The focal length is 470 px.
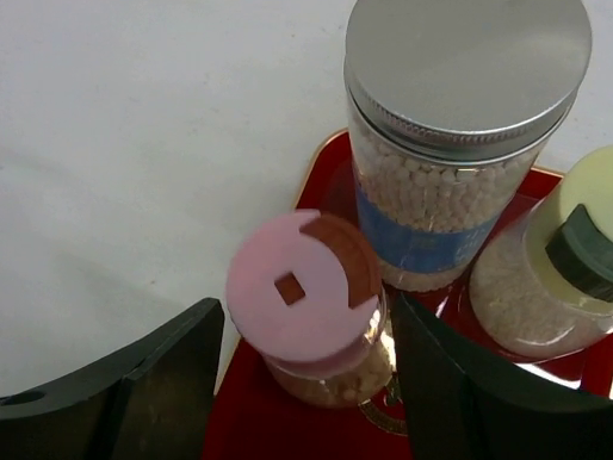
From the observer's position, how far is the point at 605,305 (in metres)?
0.14

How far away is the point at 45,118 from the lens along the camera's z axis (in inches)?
12.72

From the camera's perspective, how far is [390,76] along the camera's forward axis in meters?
0.11

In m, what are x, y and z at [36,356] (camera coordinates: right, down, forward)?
(-0.150, 0.070, 0.260)

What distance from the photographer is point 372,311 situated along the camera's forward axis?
0.13 metres

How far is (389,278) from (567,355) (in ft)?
0.30

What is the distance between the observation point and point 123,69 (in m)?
0.33

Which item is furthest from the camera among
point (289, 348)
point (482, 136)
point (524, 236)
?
point (524, 236)

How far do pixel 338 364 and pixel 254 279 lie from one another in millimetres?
35

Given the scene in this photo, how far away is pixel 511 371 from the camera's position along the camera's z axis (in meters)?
0.08

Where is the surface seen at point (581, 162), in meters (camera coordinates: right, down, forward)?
(0.083, -0.021, 0.139)

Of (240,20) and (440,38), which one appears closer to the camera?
(440,38)

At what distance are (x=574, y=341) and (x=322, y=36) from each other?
0.24 metres

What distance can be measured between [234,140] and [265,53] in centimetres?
6.8

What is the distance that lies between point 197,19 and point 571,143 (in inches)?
10.18

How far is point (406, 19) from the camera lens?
11.6cm

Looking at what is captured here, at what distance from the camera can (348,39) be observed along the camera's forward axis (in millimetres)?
117

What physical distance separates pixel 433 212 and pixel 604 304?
0.06 meters

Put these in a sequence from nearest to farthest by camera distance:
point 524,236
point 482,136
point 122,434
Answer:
1. point 122,434
2. point 482,136
3. point 524,236

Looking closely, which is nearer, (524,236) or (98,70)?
(524,236)

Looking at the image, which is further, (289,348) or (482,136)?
(289,348)

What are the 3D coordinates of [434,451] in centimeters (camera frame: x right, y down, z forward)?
(2.5, 4.3, 8.9)

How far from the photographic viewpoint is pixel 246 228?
0.27 meters
